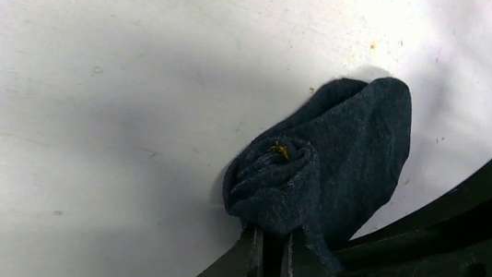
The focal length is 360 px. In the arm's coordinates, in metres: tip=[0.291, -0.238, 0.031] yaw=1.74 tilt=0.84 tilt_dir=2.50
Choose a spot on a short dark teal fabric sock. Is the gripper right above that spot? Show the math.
Short dark teal fabric sock: at (320, 171)
Where the gripper would land: (250, 208)
Error right in the picture ≈ 0.029 m
Error up in the picture ≈ 0.016 m
Picture right, in the arm's axes = (cos(yaw), sin(yaw)) = (cos(1.74), sin(1.74)) = (-0.168, 0.986)
Picture up, in the arm's axes = (-sin(yaw), cos(yaw)) = (-0.986, -0.168)
Move = error right * picture right + error up * picture up = 0.029 * (-0.168, 0.986) + 0.016 * (-0.986, -0.168) = (-0.021, 0.026) m
Goal = tip + move = (0.291, -0.238) + (-0.021, 0.026) = (0.270, -0.212) m
Distance to move = sqrt((-0.021)^2 + 0.026^2) = 0.033 m
Lined up (within 0.02 m)? 0.033 >= 0.02, so no
